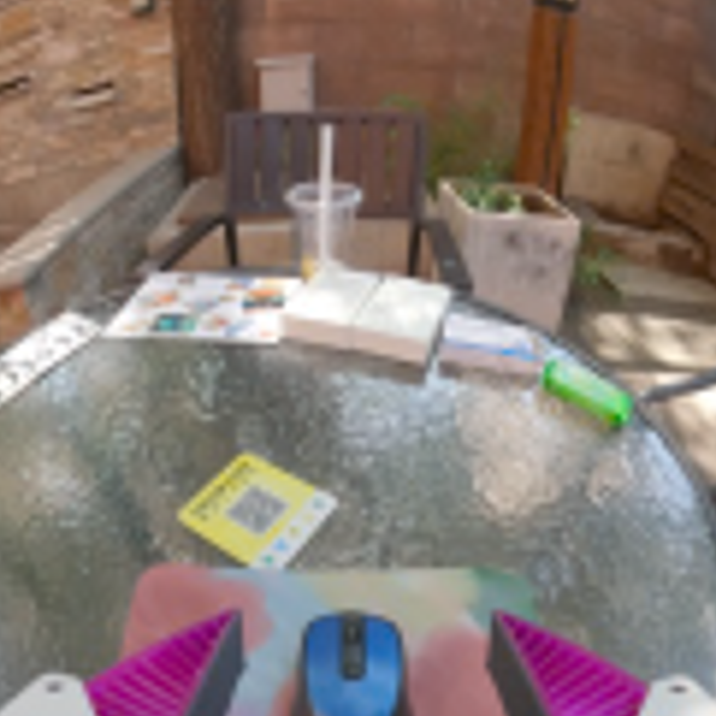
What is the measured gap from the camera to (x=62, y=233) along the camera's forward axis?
1.669 m

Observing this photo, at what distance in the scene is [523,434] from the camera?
0.421 metres

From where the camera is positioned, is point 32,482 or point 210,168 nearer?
point 32,482

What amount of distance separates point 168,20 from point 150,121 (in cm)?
68.4

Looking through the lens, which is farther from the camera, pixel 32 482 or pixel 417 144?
pixel 417 144

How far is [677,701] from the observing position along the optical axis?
0.239 ft

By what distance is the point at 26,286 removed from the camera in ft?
4.746

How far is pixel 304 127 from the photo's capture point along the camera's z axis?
1.142 metres

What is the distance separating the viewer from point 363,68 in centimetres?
291.3

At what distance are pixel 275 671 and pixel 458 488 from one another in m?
0.190

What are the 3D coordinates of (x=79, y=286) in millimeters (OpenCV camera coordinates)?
(-1080, -310, 1809)

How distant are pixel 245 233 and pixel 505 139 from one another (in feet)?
6.446

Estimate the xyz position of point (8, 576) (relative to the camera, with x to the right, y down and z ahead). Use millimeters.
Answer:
(-253, 146, 283)

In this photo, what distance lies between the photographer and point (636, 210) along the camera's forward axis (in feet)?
10.534

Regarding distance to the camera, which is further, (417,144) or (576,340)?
(576,340)

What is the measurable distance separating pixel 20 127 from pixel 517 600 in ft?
12.535

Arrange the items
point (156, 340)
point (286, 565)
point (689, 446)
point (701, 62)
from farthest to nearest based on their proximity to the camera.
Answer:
point (701, 62) → point (689, 446) → point (156, 340) → point (286, 565)

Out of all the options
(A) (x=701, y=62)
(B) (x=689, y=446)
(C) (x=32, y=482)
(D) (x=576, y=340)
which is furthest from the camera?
(A) (x=701, y=62)

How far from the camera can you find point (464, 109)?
3053 mm

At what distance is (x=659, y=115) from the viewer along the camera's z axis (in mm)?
2908

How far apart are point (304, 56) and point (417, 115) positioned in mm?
2129

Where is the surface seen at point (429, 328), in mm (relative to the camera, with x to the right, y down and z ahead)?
(70, -31, 512)

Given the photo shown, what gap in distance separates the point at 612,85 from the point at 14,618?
3.846 metres
